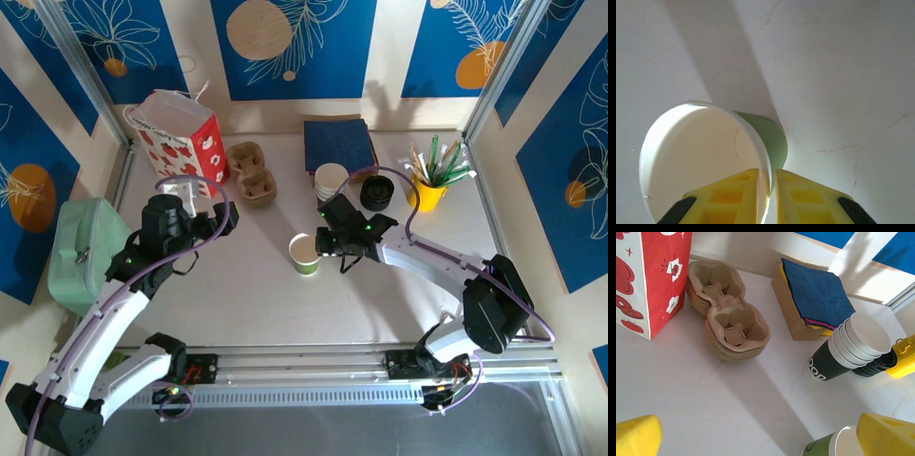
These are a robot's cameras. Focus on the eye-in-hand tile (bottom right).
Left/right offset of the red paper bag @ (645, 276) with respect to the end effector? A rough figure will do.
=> Probably 14cm to the left.
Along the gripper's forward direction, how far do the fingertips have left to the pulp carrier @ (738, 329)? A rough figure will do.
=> Roughly 30cm.
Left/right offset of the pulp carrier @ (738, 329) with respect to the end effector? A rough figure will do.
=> From here, 4cm to the left.
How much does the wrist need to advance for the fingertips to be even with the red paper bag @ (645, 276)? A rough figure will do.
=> 19cm forward.
